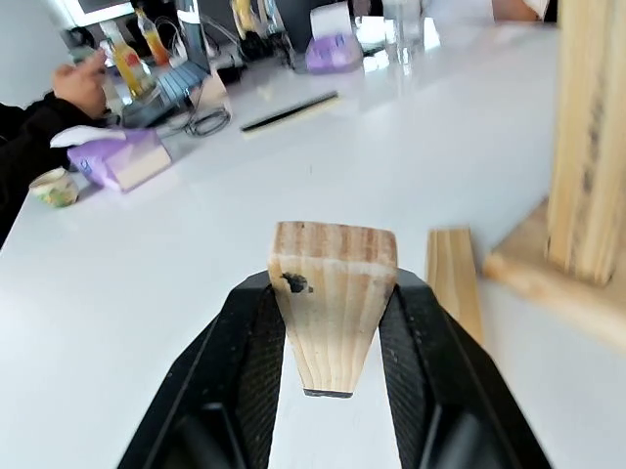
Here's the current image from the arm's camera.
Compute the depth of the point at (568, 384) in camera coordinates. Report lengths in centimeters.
16.7 cm
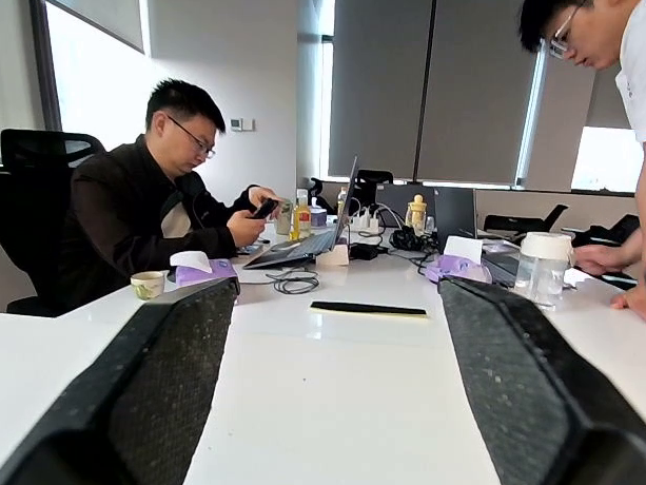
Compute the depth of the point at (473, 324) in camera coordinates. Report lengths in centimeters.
7.5 cm
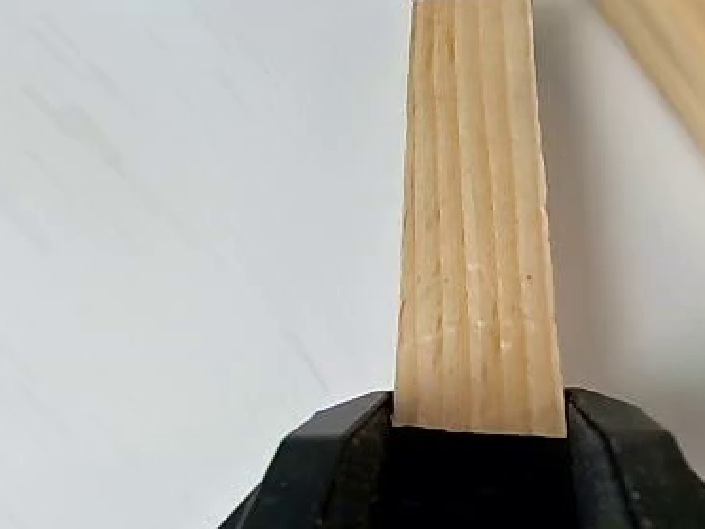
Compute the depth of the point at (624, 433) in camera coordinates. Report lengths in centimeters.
6.5 cm
